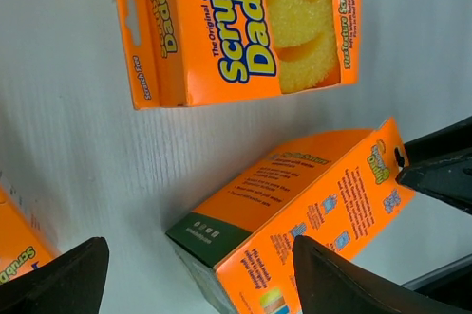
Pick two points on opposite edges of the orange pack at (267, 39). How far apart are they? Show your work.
Actual span ≈ 15.4 cm
Edge pixels: (123, 39), (359, 39)
Span in the image = 359 - 123 = 236 px
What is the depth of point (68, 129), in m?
0.213
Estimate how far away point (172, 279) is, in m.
0.263
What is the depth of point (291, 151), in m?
0.262
